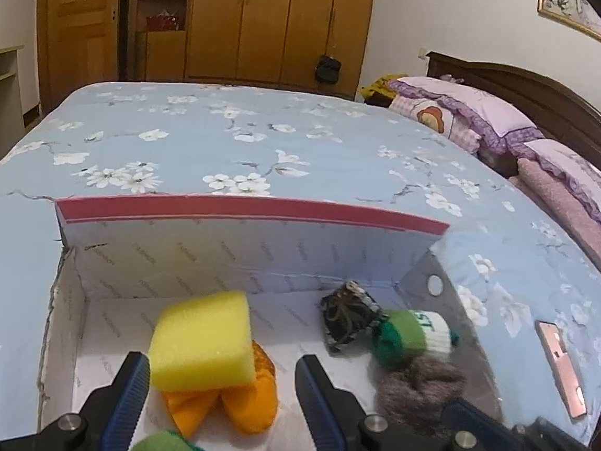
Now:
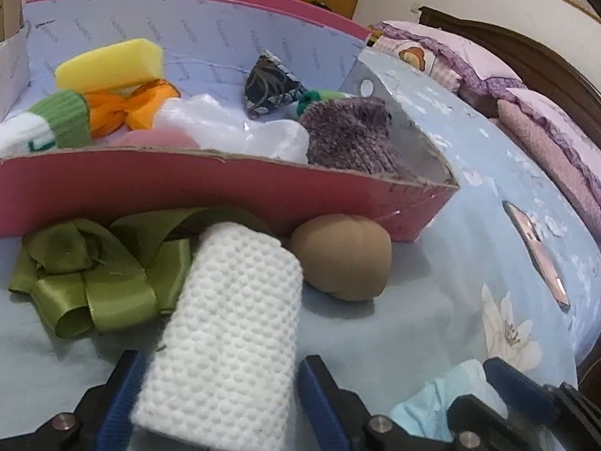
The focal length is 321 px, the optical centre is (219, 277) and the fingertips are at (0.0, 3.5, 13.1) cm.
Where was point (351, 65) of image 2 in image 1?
[421, 256]
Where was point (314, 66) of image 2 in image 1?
[387, 262]
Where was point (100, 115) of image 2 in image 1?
[200, 411]
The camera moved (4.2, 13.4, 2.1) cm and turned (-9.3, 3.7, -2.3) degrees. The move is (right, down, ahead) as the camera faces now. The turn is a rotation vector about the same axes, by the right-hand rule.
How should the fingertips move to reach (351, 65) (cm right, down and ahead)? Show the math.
Match in image 1: (421, 256)
Lens distortion: too large to triangulate
Estimated depth ≈ 21.7 cm
Right of the camera ≈ 11.5 cm
Down from the camera ≈ -18.5 cm
From the fingertips = (right, down, depth) − fingertips = (11.5, -18.5, 21.7) − (0.0, 3.5, 13.1) = (11.5, -22.0, 8.6) cm
Would the fingertips close on that exact spot? no
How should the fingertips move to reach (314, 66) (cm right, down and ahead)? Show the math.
Match in image 1: (387, 262)
Lens distortion: too large to triangulate
Estimated depth ≈ 22.2 cm
Right of the camera ≈ 8.1 cm
Down from the camera ≈ -18.0 cm
From the fingertips = (right, down, depth) − fingertips = (8.1, -18.0, 22.2) − (0.0, 3.5, 13.1) = (8.1, -21.5, 9.1) cm
Would the fingertips close on that exact spot? no
